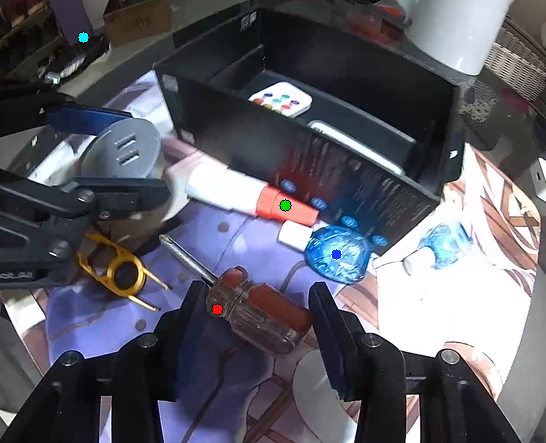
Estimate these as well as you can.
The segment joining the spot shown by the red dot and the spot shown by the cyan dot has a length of 1631 mm.
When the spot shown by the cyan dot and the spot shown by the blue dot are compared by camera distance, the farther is the spot shown by the cyan dot.
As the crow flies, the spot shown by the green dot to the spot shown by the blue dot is 41 mm.
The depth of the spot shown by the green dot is 161 mm.
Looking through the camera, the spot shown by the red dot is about 110 mm away.
